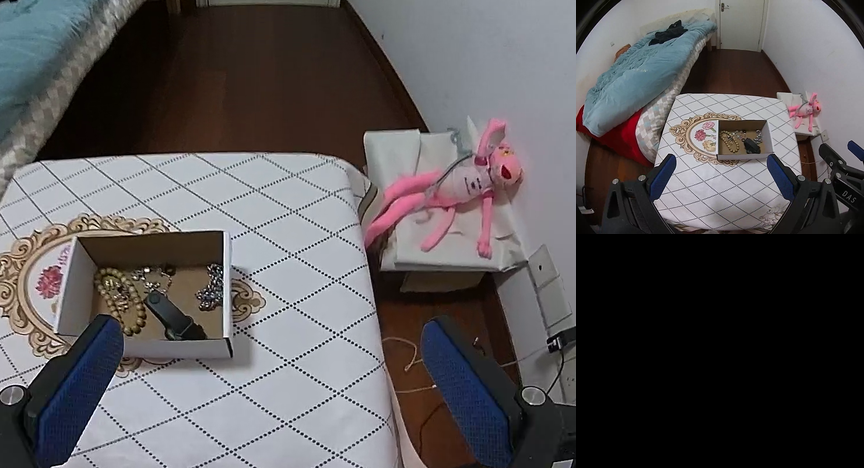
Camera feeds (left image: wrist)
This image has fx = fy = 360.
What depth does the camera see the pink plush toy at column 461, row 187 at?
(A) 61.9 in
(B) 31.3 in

(B)

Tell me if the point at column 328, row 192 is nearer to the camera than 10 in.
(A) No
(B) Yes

(A)

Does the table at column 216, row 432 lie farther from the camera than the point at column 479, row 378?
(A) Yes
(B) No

(A)

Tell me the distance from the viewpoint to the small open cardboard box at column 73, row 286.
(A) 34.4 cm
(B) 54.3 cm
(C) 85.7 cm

(A)

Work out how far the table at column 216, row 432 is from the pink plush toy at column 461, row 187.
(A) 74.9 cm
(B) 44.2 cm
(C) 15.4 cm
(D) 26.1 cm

(A)

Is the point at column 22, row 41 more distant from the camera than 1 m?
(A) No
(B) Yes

(A)

